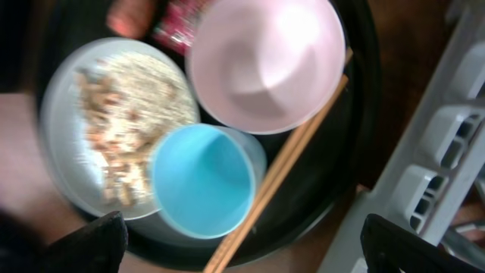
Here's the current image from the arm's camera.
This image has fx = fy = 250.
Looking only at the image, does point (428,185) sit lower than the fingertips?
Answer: No.
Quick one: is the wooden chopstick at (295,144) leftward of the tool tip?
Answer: no
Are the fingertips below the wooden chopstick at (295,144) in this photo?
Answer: Yes.
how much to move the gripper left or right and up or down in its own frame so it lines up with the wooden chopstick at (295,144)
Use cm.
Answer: The gripper should go 4.9 centimetres right and 2.7 centimetres down.
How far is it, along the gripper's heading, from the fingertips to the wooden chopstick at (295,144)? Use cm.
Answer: Around 12.5 centimetres forward.
